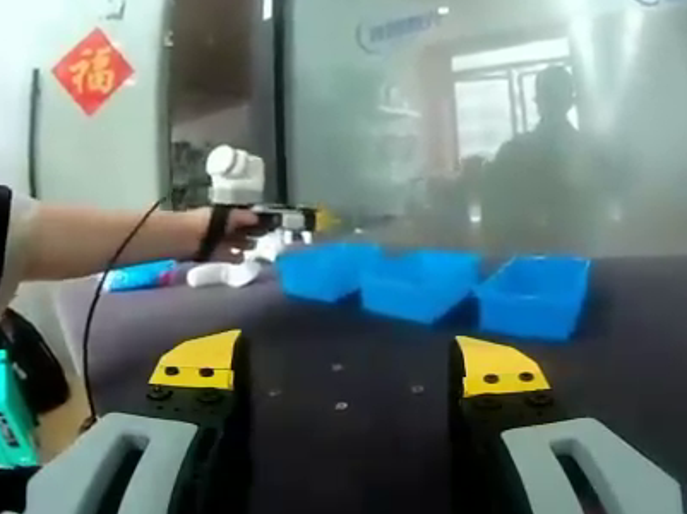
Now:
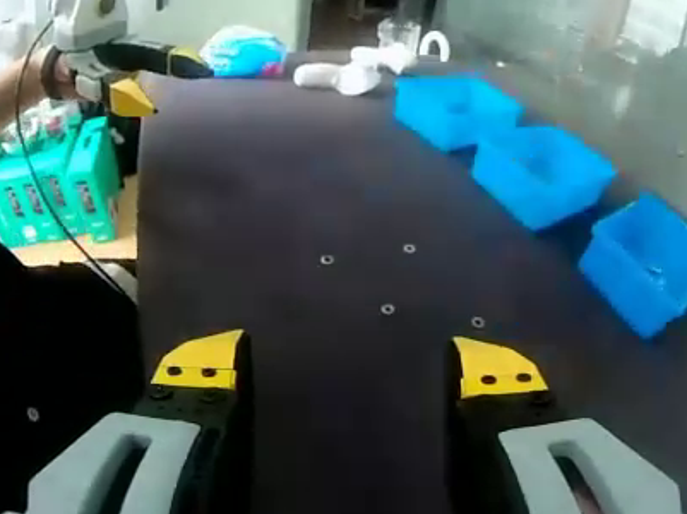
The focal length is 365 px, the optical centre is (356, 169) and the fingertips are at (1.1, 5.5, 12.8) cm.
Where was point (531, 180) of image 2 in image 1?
[415, 287]
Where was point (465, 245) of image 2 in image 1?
[380, 350]
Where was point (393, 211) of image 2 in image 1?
[311, 348]
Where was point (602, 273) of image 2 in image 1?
[502, 319]
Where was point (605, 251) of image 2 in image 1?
[499, 302]
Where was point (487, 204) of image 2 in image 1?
[385, 322]
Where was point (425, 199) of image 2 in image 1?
[334, 334]
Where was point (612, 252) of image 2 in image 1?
[505, 301]
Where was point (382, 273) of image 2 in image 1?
[324, 386]
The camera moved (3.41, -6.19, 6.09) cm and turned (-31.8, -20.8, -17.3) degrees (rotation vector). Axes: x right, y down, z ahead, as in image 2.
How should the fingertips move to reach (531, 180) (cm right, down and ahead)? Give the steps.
In image 1: (415, 287)
Lens distortion: too large to triangulate
Estimated depth: about 32.3 cm
Right of the camera: about 16.9 cm
Down from the camera: about 1.1 cm
From the fingertips = (right, down, depth) - fingertips = (16.9, 1.1, 32.3) - (1.1, 5.5, 12.8) = (15.8, -4.4, 19.5) cm
Between the fingers? no
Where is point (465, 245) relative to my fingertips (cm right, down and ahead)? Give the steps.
In image 1: (380, 350)
Lens distortion: too large to triangulate
Estimated depth: about 30.7 cm
Right of the camera: about 9.6 cm
Down from the camera: about 6.7 cm
From the fingertips = (right, down, depth) - fingertips = (9.6, 6.7, 30.7) - (1.1, 5.5, 12.8) = (8.5, 1.2, 17.9) cm
Between the fingers? no
